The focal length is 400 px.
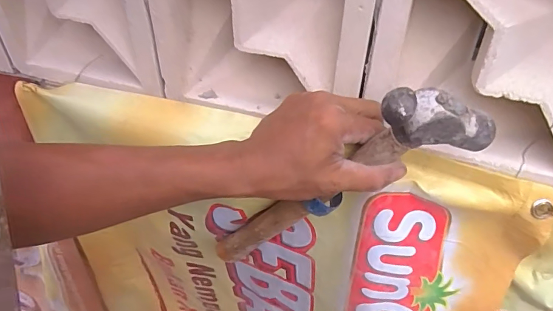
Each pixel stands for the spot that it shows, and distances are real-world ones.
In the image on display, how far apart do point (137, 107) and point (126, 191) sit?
0.132 metres

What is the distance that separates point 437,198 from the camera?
0.352 m

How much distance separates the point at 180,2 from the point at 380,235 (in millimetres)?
286

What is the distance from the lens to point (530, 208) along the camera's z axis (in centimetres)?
32.8

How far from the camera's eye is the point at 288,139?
1.030 ft

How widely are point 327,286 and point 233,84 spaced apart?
0.855ft

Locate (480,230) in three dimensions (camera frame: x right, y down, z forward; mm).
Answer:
(189, 69, 374)

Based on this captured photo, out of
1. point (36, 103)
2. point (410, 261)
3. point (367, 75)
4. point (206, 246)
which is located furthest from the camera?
point (206, 246)

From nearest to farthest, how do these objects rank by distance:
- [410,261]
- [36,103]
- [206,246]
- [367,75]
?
1. [367,75]
2. [410,261]
3. [36,103]
4. [206,246]

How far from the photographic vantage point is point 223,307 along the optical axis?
0.652 m

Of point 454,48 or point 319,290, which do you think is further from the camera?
point 319,290

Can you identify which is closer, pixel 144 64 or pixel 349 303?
pixel 144 64

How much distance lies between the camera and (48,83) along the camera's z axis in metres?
0.467

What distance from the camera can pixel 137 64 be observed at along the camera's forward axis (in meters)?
0.411

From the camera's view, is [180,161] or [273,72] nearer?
[180,161]

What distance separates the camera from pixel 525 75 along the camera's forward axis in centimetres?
30.7

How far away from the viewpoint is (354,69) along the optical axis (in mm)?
336

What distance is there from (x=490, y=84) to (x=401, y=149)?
0.087m

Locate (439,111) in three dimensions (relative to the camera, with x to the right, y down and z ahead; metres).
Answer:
(0.106, -0.029, 0.264)

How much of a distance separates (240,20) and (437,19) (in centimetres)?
16.4

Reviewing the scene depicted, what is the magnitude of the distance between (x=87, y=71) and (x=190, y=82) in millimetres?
124

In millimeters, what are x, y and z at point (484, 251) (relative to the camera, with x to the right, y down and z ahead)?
(198, 91, 385)

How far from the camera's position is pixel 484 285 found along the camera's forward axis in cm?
40.7
